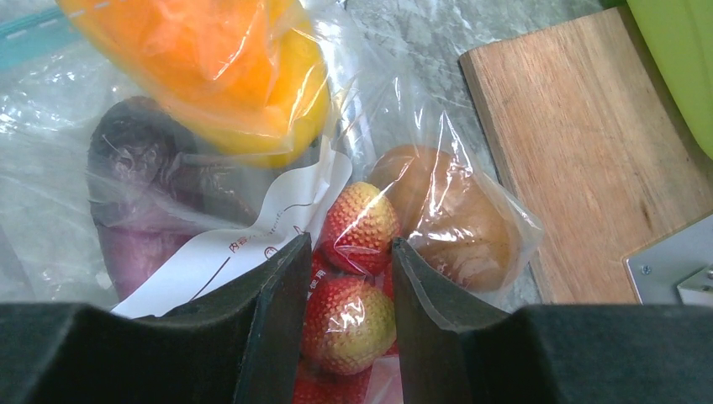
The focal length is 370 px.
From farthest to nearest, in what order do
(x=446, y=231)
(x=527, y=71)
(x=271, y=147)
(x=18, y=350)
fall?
(x=527, y=71), (x=446, y=231), (x=271, y=147), (x=18, y=350)

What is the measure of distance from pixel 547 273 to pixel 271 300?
0.697 ft

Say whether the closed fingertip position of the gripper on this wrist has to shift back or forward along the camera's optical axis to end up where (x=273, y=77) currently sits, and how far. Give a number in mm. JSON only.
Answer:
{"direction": "back", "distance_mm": 20}

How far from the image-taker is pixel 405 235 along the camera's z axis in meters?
0.16

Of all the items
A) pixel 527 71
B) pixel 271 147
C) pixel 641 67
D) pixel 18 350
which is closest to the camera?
pixel 18 350

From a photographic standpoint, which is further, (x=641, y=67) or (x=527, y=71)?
(x=641, y=67)

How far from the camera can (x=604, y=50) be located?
259mm

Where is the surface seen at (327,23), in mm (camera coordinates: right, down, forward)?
(-21, -105, 216)

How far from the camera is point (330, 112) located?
5.73 inches

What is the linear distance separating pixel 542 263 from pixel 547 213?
0.03m

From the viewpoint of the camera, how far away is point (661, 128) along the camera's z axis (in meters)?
0.27

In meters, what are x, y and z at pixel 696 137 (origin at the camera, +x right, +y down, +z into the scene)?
(0.239, -0.045, 0.259)

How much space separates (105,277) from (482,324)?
0.717 feet

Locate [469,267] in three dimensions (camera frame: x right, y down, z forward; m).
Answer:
(0.052, 0.032, 0.177)

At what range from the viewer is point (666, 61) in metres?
0.25

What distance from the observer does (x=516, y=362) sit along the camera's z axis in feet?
0.12

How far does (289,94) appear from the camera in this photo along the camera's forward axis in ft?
0.44

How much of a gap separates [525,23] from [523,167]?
10.8 cm

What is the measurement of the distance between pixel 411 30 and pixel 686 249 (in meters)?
0.25

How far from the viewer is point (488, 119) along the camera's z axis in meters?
0.24

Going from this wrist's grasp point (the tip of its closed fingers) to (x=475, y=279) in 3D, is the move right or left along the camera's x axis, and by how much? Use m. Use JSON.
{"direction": "right", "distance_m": 0.061}

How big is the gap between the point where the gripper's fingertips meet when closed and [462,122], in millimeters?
140

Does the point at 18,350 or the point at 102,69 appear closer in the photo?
the point at 18,350

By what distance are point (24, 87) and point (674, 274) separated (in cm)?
42.4

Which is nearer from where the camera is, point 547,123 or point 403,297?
point 403,297

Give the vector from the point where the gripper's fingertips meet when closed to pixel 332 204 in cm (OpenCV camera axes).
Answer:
(-0.7, -1.7, 0.1)

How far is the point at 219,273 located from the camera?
0.431ft
